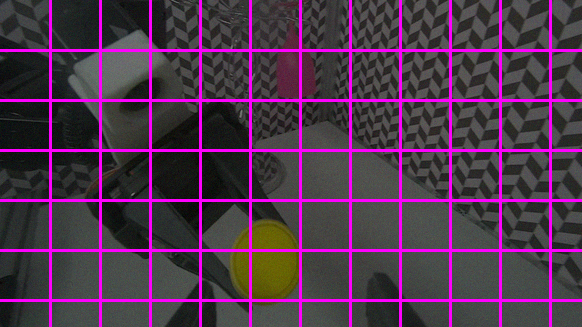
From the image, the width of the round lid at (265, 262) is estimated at 33 millimeters.
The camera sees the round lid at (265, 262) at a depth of 133 millimeters.
